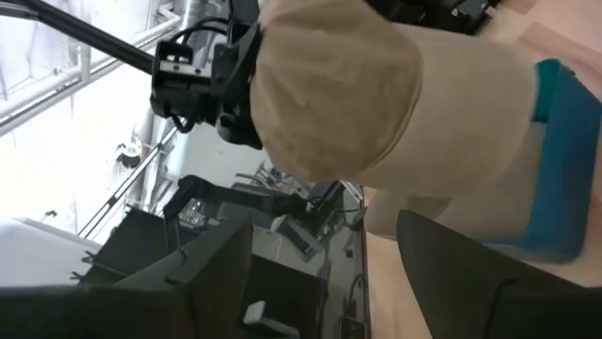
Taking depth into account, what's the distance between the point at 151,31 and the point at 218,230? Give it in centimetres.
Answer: 451 centimetres.
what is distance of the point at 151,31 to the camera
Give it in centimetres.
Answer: 381 centimetres.
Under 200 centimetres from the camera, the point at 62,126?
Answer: No.
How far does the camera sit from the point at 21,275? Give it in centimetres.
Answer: 219 centimetres.
